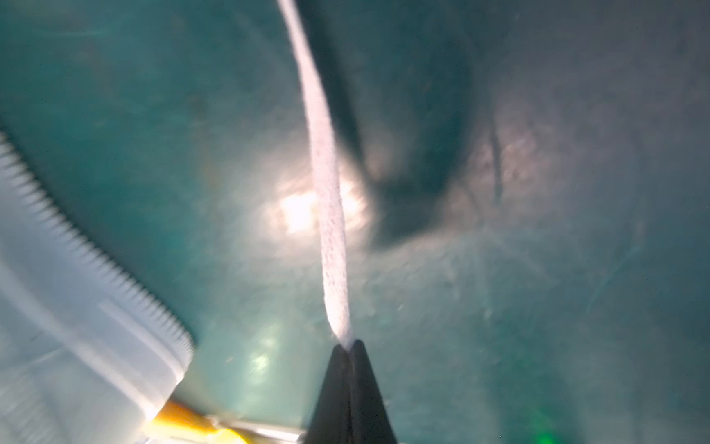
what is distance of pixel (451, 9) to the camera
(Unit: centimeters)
That's 6 centimeters.
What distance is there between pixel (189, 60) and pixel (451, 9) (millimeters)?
Around 77 millimeters, point to point.
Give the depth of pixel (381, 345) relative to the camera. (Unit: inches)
I'd estimate 6 inches.
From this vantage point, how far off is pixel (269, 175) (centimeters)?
Pixel (269, 175) sits about 10 centimeters away.
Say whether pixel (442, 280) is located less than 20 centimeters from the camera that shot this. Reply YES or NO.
YES
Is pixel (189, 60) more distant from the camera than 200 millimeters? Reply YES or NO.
NO
